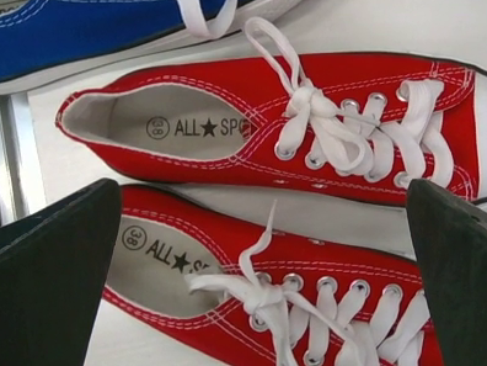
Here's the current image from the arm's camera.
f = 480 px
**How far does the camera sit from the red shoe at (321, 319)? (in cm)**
Around 22 centimeters.

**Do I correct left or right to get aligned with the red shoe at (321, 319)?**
Right.

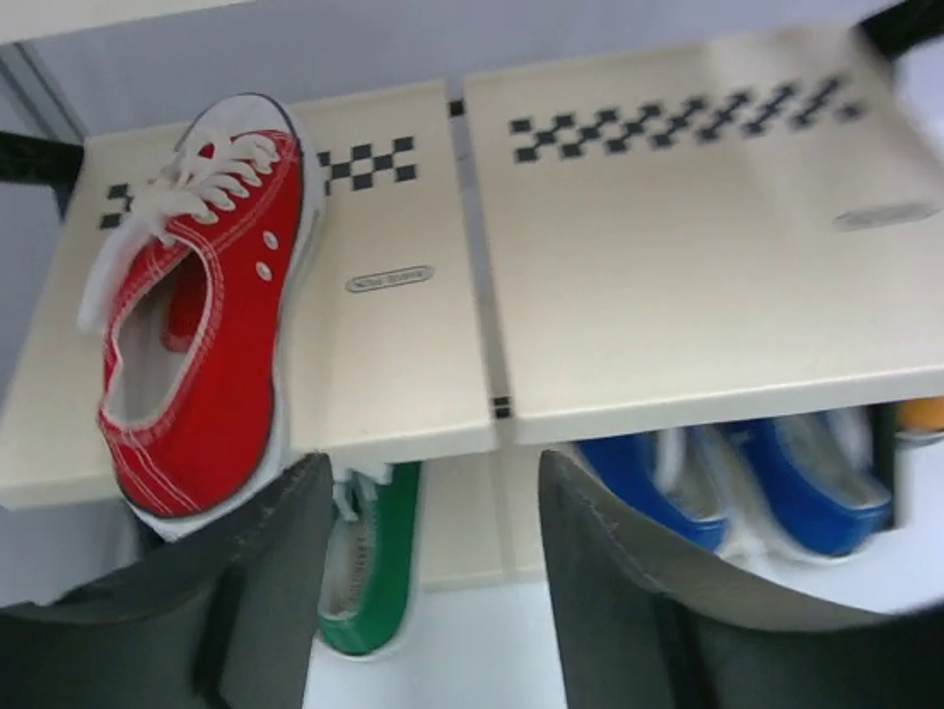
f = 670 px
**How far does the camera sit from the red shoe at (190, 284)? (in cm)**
Around 27 centimeters.

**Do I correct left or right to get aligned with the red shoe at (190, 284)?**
Left.

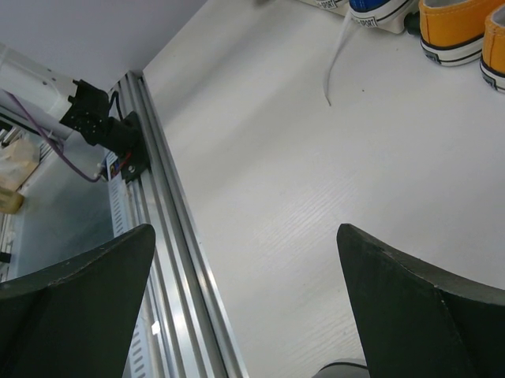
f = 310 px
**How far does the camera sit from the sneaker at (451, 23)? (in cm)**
Around 29 centimeters.

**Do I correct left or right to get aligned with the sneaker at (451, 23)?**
Right.

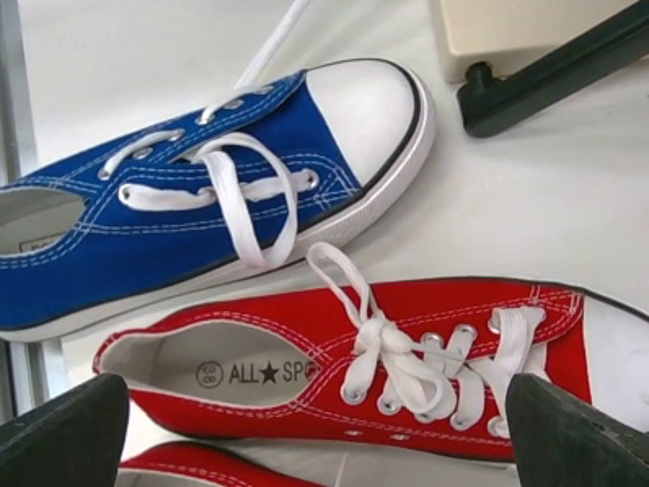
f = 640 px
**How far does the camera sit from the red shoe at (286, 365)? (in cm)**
Around 30 centimeters.

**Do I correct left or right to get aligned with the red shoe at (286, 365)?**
Left.

